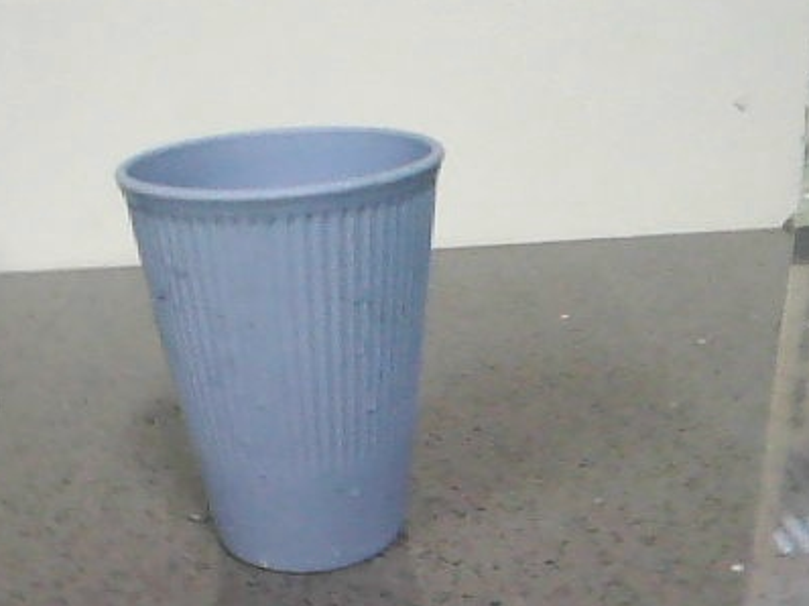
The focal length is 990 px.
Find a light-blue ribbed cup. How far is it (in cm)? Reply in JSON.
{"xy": [283, 240], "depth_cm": 22.0}
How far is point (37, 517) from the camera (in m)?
0.31
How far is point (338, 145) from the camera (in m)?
0.28
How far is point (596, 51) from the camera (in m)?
0.51
